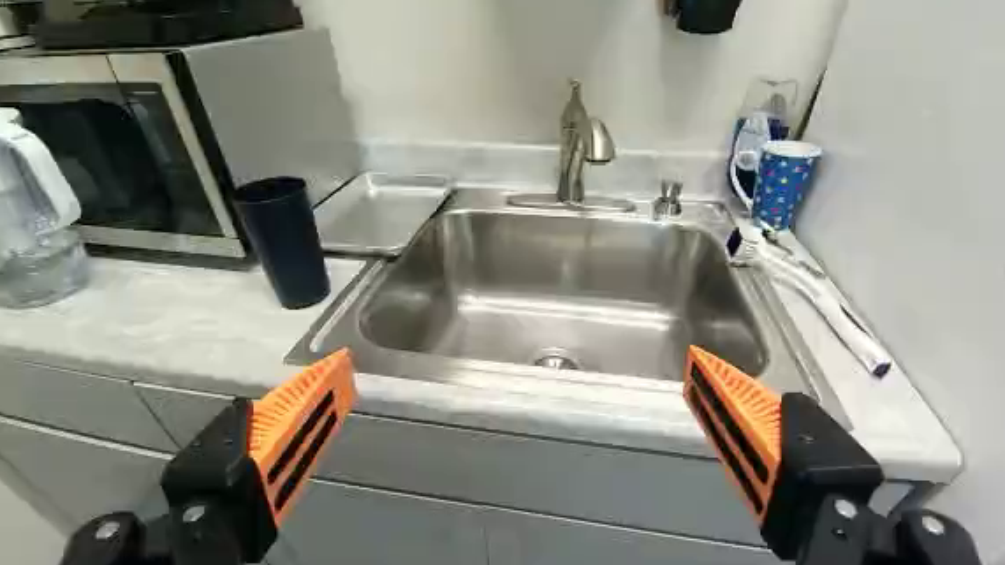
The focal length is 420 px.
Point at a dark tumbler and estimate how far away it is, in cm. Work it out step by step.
Pixel: (280, 245)
Edge pixels: (265, 179), (302, 306)
Size in pixels = sqrt((302 - 265)^2 + (306 - 179)^2) = 132 px
True size ≈ 17.1 cm
Depth = focal length * true size / size in pixels = 420 * 17.1 / 132 = 54.4 cm
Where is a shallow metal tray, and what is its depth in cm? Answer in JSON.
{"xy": [381, 213], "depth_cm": 78.2}
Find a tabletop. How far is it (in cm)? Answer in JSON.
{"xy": [203, 328], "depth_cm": 54.0}
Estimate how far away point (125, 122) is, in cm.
53.5
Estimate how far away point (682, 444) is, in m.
0.410
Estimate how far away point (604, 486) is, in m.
0.462
